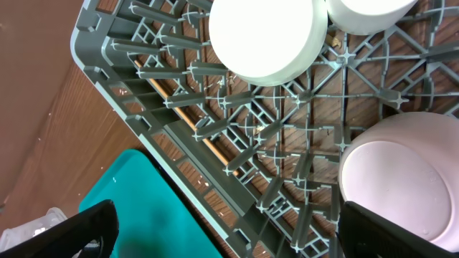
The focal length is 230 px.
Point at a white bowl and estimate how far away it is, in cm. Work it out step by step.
Position in the image: (265, 36)
Opposite edges: (211, 43), (323, 43)
Size in pixels = 323 - 211 = 112 px
Physical size ≈ 10.6 cm
Depth = focal length * physical size / size in pixels = 230 * 10.6 / 112 = 21.8 cm
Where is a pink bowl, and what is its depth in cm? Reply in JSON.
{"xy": [401, 178], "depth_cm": 17.6}
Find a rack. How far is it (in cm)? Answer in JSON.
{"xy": [229, 236], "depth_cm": 26.0}
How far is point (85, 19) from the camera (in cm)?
29.6
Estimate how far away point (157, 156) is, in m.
0.280
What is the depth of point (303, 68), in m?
0.229
